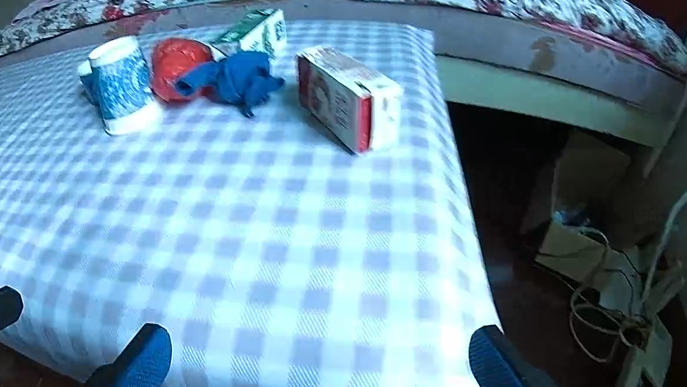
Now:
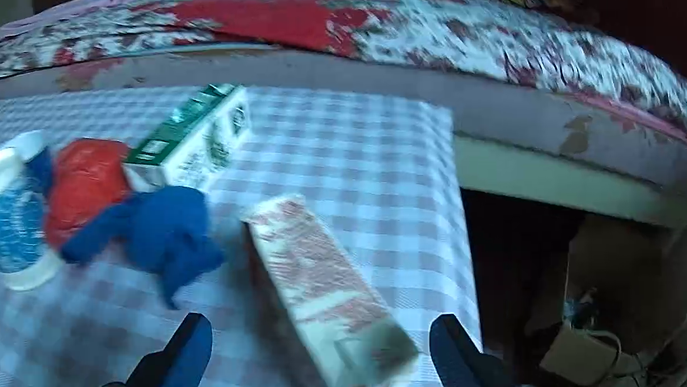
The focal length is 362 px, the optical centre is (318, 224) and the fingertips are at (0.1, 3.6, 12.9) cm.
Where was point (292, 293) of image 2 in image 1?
[330, 69]
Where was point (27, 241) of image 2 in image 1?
[139, 92]
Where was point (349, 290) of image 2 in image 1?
[361, 68]
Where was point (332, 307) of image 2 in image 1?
[353, 73]
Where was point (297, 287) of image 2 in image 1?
[332, 68]
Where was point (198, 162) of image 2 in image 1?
[259, 47]
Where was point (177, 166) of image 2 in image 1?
[247, 45]
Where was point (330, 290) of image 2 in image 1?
[351, 68]
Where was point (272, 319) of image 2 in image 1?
[316, 111]
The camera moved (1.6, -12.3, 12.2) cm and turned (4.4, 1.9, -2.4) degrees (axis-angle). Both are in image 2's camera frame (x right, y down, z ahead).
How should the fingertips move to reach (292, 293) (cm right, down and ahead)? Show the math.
Same point in image 1: (330, 69)
Lens distortion: too large to triangulate
Depth by eye ≈ 14.4 cm
Right of the camera = (x - centre x) * depth / focal length = (292 - 318) * 14.4 / 362 = -1.0 cm
Down from the camera = (y - centre y) * depth / focal length = (293 - 224) * 14.4 / 362 = 2.7 cm
From the fingertips = (right, down, depth) - fingertips = (-1.0, 2.7, 14.4) - (0.1, 3.6, 12.9) = (-1.1, -0.9, 1.5) cm
Between the fingers? no
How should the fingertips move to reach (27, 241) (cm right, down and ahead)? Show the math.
Same point in image 1: (139, 92)
Lens distortion: too large to triangulate
Depth by eye ≈ 18.4 cm
Right of the camera ≈ -19.5 cm
Down from the camera ≈ 1.1 cm
From the fingertips = (right, down, depth) - fingertips = (-19.5, 1.1, 18.4) - (0.1, 3.6, 12.9) = (-19.6, -2.5, 5.5) cm
Between the fingers? no
